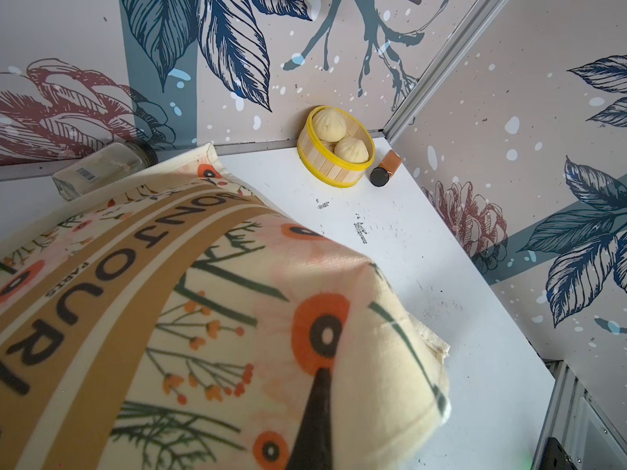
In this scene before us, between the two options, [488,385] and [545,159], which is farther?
[545,159]

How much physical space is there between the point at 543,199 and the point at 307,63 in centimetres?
58.1

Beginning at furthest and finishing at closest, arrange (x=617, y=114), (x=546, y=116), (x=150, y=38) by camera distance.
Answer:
(x=546, y=116)
(x=617, y=114)
(x=150, y=38)

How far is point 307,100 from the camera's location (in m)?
0.548

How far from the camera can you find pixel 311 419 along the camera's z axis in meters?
0.082

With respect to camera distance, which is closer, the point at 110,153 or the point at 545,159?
the point at 110,153

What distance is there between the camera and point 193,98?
420mm

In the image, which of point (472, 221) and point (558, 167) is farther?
point (472, 221)

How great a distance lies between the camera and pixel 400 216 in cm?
61.4

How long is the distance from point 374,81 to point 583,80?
40.3 centimetres

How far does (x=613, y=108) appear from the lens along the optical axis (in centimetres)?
44.3

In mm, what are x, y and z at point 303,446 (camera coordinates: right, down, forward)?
(-3, 57, 77)

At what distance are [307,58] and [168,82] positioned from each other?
0.233 m

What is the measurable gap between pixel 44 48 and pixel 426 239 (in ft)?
2.199

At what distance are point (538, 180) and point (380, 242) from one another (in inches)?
15.36

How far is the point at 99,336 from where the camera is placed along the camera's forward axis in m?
0.109

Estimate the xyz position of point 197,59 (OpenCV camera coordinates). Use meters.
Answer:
(-0.162, -0.231, 0.379)

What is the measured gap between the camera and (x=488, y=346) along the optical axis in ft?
1.766

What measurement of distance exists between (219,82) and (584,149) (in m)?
0.695

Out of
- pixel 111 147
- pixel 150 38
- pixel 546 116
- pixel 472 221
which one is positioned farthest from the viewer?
pixel 472 221

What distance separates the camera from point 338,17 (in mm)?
431

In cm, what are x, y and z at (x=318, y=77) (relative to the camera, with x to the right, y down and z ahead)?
(1.1, -29.0, 51.4)

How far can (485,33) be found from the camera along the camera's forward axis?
56.6 centimetres
